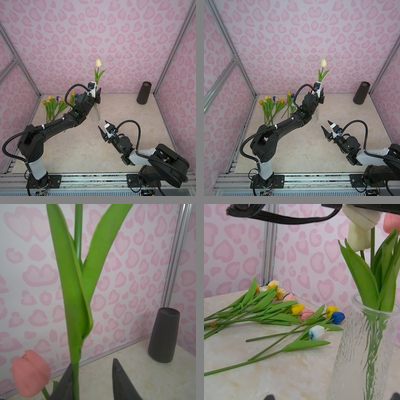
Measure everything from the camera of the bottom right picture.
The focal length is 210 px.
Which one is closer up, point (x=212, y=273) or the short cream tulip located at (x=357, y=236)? short cream tulip located at (x=357, y=236)
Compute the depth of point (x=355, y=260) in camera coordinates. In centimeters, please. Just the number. 21.9
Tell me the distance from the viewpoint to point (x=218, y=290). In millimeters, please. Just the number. 796
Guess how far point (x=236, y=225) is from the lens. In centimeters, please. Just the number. 75.6
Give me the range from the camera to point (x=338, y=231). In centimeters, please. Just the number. 64.8
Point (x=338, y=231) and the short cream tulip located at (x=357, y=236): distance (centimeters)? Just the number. 43.1
